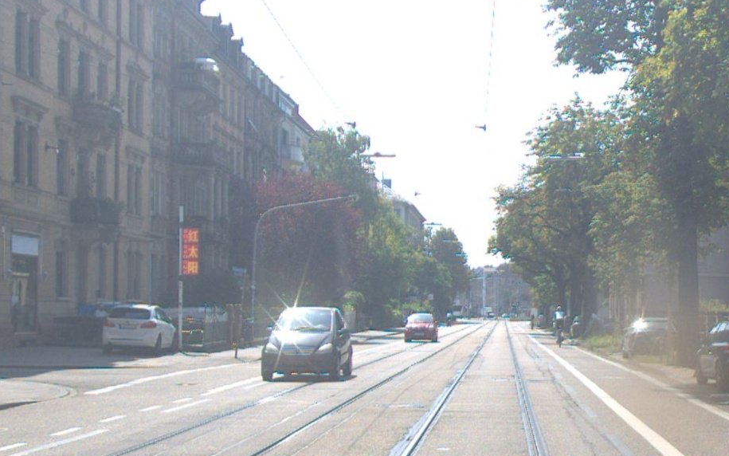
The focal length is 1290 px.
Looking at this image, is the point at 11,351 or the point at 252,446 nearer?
the point at 252,446

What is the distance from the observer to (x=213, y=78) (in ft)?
226

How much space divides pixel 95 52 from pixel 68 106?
3934mm

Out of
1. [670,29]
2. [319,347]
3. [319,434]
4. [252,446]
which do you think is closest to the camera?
[252,446]

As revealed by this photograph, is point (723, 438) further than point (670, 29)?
No

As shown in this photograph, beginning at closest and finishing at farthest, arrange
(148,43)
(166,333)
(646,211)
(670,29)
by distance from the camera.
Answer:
1. (670,29)
2. (646,211)
3. (166,333)
4. (148,43)

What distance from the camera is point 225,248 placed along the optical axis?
69369mm

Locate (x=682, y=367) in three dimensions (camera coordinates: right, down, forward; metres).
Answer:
(8.54, 3.56, 33.87)

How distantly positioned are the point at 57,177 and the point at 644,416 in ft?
114

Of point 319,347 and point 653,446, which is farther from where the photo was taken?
point 319,347

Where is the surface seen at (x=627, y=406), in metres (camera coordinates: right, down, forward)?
(4.44, 2.88, 21.38)

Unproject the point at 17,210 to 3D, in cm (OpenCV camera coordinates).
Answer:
(-1153, -49, 4507)

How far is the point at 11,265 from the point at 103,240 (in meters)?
8.92

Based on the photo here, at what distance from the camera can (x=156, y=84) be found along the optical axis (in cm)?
6314

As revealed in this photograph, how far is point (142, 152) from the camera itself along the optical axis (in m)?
59.7

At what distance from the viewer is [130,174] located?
59154 mm

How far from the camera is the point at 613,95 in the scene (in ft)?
124

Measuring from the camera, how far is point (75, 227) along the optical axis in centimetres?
5146

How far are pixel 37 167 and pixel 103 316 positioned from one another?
21.3 ft

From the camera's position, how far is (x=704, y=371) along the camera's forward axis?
2885 centimetres

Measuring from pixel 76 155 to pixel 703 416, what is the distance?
3661 centimetres

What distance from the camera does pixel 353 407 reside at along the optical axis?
2015cm

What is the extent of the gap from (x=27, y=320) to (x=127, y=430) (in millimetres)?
31884
